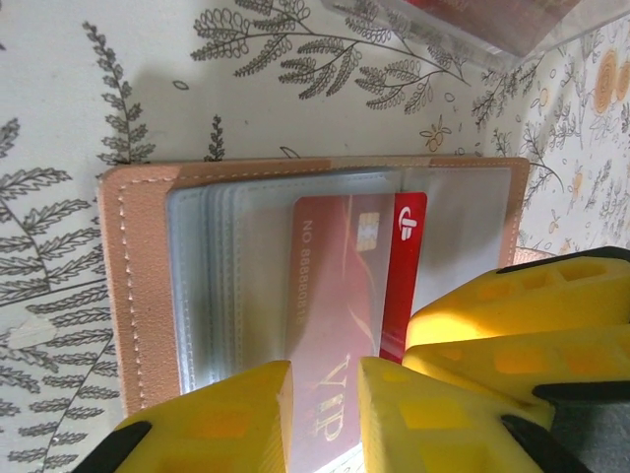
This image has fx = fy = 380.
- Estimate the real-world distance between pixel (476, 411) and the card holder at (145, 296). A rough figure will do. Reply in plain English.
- Pixel (476, 411) and the card holder at (145, 296) are 7 cm apart.
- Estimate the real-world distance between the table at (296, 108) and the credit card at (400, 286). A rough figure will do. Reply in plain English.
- The table at (296, 108) and the credit card at (400, 286) are 6 cm apart.
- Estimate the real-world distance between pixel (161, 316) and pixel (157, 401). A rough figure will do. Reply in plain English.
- Pixel (161, 316) and pixel (157, 401) are 2 cm apart.
